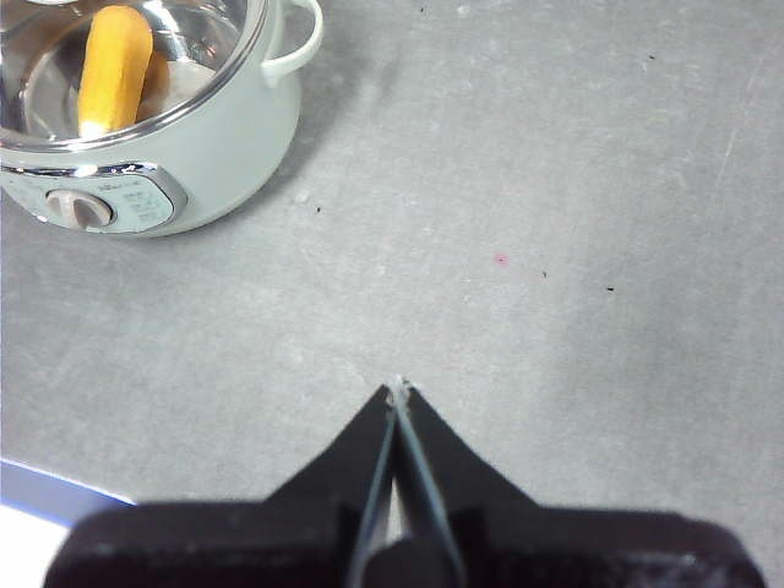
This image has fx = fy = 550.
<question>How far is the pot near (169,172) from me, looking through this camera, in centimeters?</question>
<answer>36.7 cm.</answer>
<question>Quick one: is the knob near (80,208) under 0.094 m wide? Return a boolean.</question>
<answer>True</answer>
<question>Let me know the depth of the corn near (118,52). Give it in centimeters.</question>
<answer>41.3 cm.</answer>
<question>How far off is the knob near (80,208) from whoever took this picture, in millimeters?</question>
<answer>367 mm.</answer>
